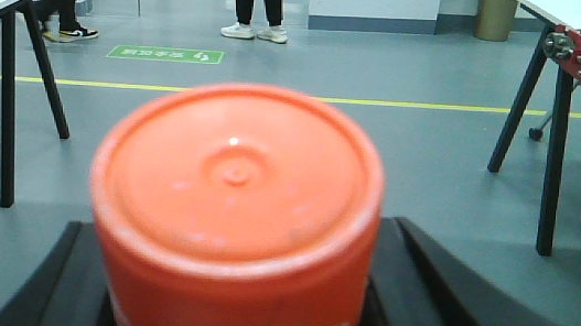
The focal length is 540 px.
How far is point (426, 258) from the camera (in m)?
0.088
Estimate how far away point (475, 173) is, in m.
2.241
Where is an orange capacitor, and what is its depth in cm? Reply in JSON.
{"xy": [236, 192], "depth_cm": 7.8}
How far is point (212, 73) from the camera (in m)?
3.272
